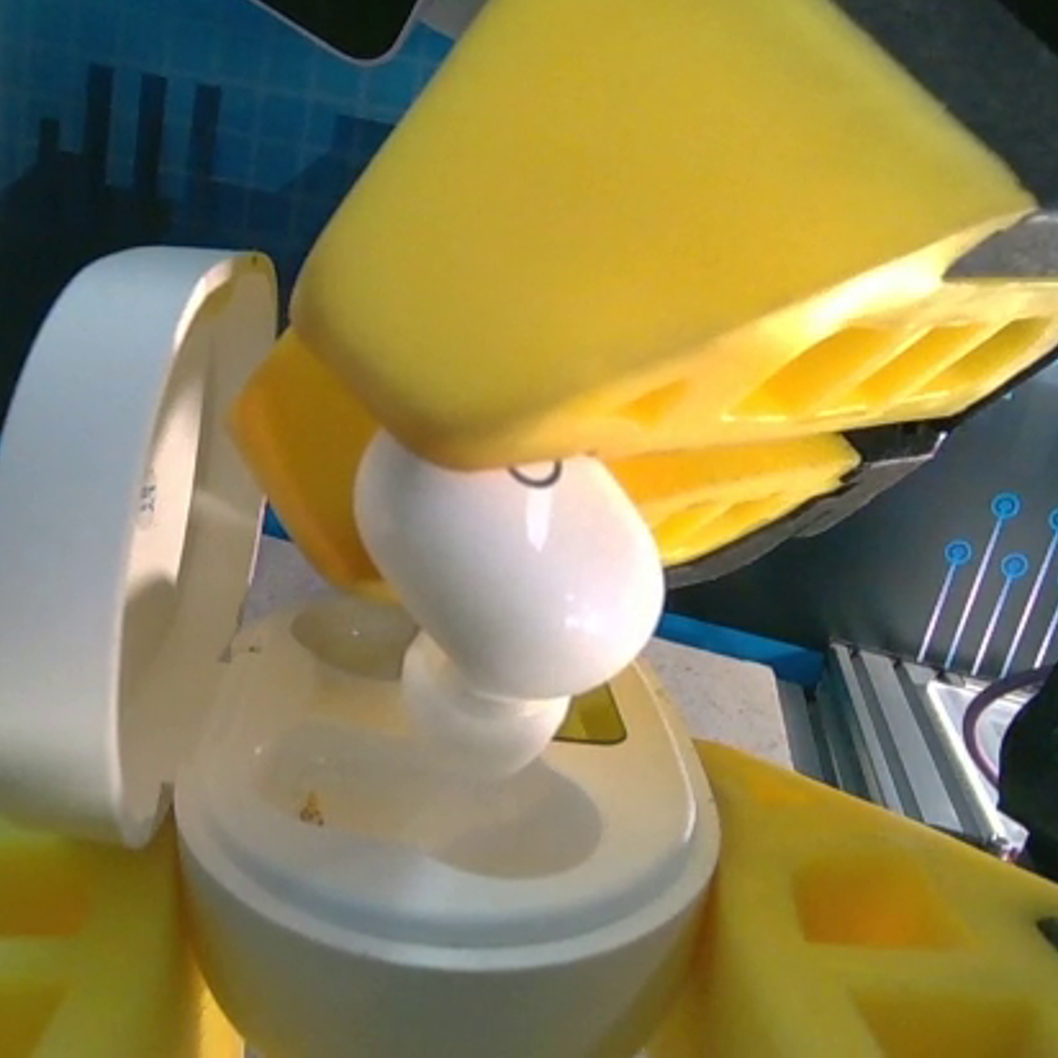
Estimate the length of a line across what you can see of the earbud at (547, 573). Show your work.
Physical size: about 1.5 cm
Opposite edges: (410, 612), (652, 544)
Size in pixels = sqrt((652 - 410)^2 + (612 - 544)^2) = 251 px
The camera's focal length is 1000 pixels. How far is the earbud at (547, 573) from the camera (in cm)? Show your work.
Depth = focal length * physical size / size in pixels = 1000 * 1.5 / 251 = 6.0 cm
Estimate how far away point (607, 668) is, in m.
0.060
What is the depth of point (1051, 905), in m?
0.062
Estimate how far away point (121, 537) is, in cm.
4.9
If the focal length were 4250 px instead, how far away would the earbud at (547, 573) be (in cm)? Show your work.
Depth = focal length * physical size / size in pixels = 4250 * 1.5 / 251 = 25.4 cm
